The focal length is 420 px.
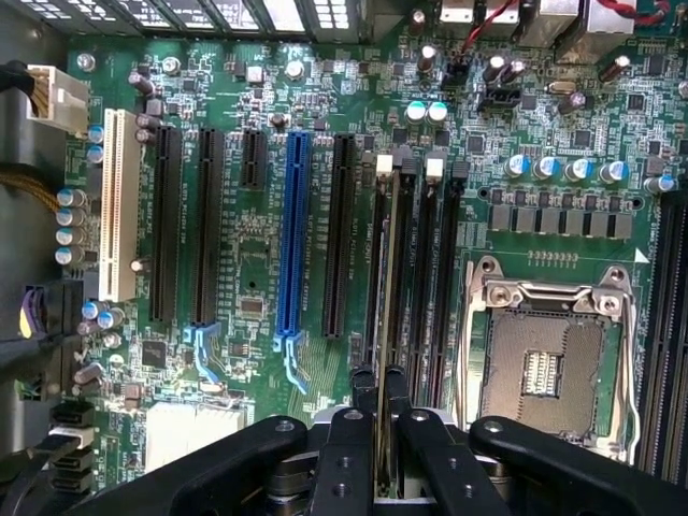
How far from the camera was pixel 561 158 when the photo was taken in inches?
7.29

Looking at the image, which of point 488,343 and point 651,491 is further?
point 488,343

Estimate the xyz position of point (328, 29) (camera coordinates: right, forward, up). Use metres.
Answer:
(-0.006, 0.180, 0.100)

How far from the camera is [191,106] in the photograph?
19.7 cm

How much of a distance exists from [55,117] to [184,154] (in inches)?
2.12

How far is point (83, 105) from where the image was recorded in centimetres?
19.1

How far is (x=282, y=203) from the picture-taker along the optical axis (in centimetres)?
19.6

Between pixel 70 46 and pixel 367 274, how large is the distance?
0.583 feet

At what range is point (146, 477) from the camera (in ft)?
0.263

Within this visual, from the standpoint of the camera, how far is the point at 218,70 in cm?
19.5

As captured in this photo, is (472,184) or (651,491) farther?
(472,184)

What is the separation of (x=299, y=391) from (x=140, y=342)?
3.23 inches

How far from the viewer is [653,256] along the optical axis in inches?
7.26

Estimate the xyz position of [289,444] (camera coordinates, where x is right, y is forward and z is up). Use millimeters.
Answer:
(-12, 97, -42)

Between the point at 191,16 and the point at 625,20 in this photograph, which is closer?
the point at 625,20

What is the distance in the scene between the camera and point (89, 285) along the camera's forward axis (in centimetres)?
20.2

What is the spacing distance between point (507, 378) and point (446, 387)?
2.8 centimetres
